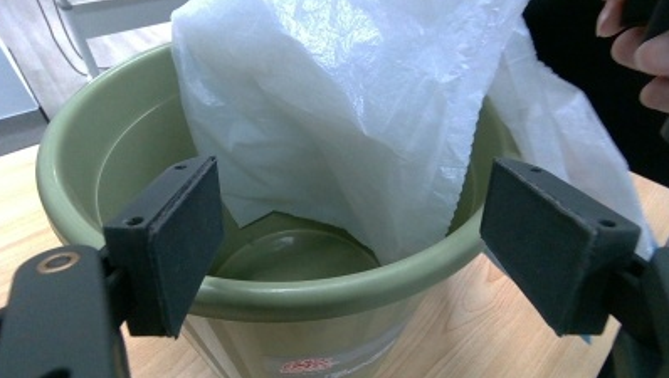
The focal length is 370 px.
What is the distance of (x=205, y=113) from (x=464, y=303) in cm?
26.6

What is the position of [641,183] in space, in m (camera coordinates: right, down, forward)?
(0.381, -0.006, 0.452)

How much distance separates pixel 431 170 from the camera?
16.0 cm

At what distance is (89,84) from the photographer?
0.616ft

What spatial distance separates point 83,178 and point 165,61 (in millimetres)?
97

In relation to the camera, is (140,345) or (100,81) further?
(140,345)

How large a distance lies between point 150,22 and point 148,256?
2049 mm

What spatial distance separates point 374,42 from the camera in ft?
0.522

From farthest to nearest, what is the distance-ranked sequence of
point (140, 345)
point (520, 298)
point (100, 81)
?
point (520, 298), point (140, 345), point (100, 81)

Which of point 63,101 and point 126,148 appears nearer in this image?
point 126,148

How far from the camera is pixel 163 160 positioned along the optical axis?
236 millimetres

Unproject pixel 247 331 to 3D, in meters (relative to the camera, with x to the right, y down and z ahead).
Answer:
(-0.032, 0.052, 0.133)

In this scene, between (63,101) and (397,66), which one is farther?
(63,101)

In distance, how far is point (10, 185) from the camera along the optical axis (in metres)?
0.411

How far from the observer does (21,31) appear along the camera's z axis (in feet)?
7.347

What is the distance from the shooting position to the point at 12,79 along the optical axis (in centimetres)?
142.2

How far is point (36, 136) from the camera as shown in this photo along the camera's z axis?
4.836 feet

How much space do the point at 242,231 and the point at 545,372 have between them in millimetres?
280

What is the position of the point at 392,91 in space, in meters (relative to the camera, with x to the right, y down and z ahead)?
(0.025, -0.042, 0.156)

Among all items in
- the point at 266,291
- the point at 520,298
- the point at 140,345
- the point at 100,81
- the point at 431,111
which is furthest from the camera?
the point at 520,298

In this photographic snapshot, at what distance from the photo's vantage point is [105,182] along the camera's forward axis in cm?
18.4

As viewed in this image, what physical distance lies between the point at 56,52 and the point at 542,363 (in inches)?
103.69

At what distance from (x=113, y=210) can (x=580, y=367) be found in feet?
1.143
